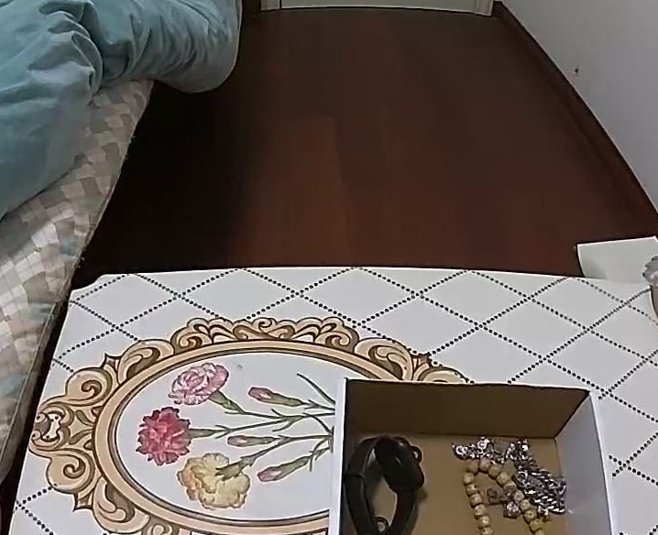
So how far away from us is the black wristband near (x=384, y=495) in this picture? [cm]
36.7 centimetres
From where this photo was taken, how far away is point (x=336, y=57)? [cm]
179.5 centimetres
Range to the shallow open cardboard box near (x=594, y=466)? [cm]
32.4 centimetres
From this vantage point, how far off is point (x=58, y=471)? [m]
0.375 metres
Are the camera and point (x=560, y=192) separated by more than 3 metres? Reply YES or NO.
NO
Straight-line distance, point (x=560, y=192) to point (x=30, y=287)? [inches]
48.1 inches
